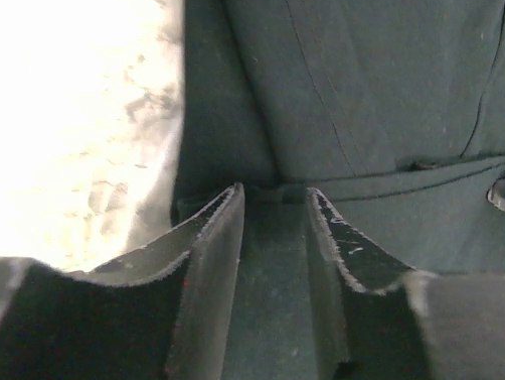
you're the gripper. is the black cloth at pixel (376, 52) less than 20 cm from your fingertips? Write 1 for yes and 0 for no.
1
